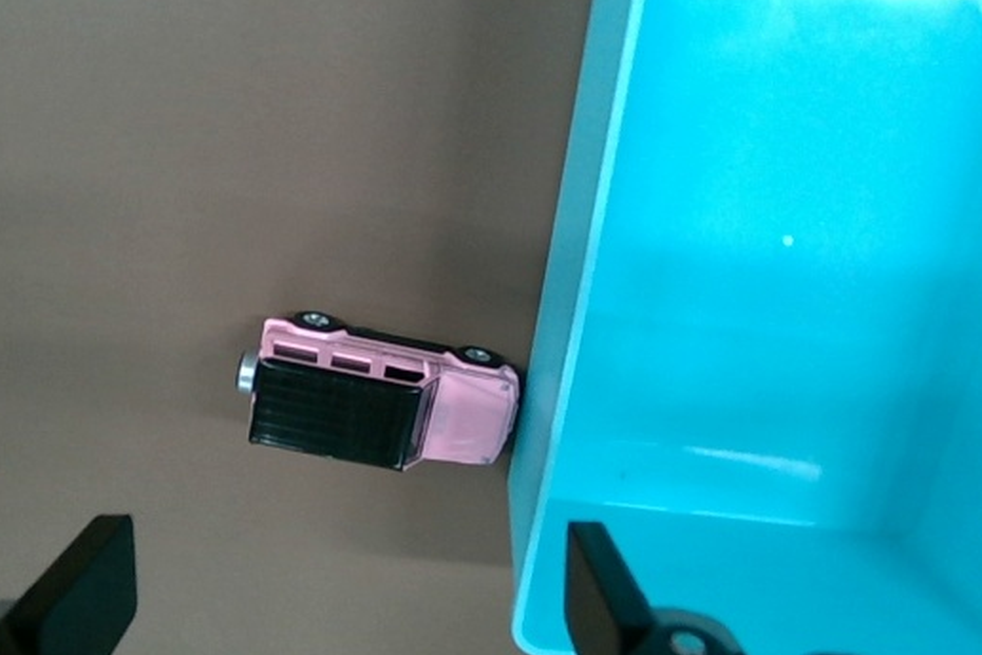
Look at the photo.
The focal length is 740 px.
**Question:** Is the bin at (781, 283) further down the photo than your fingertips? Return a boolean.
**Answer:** False.

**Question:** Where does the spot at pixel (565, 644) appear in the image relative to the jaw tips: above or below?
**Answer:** In the image, the spot at pixel (565, 644) is below the jaw tips.

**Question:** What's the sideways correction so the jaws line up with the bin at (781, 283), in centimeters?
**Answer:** In the left-right direction, the bin at (781, 283) is displaced from the claw by 18.7 cm right.

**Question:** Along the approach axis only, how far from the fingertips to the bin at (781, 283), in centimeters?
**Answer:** The approach-axis offset between the TCP and the bin at (781, 283) is 17.8 cm.

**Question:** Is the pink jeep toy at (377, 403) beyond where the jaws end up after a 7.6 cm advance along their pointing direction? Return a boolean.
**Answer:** True

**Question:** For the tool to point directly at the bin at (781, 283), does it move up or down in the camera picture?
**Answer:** In the gripper's camera frame, the direction toward the bin at (781, 283) is up.

